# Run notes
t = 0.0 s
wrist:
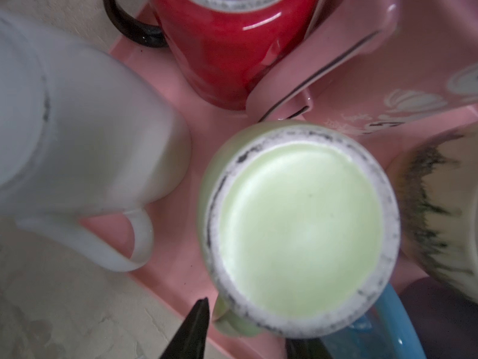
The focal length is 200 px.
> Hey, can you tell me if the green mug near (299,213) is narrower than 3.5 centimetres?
No
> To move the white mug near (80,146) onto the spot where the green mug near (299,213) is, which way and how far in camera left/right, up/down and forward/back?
Right: 6.8 centimetres / down: 1.9 centimetres / back: 0.5 centimetres
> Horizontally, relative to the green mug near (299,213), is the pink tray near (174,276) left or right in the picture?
Left
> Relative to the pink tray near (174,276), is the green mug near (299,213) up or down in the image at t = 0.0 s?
Up
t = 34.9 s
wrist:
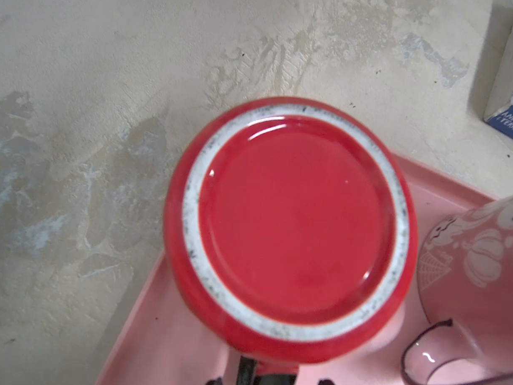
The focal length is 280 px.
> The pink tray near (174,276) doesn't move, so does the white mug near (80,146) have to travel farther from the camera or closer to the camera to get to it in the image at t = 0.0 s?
Farther
